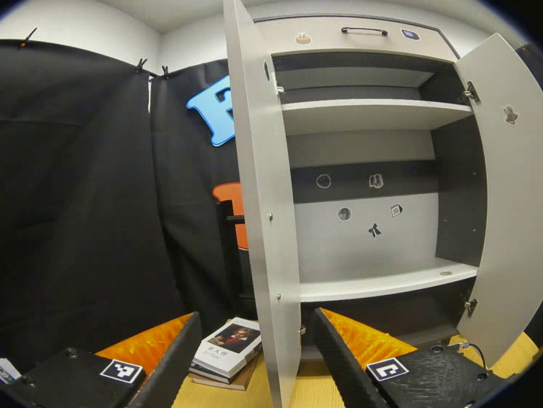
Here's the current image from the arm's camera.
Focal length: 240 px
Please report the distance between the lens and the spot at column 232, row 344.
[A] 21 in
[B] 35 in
A
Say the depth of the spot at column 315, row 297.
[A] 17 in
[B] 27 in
A
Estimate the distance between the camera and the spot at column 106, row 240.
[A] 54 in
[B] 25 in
B
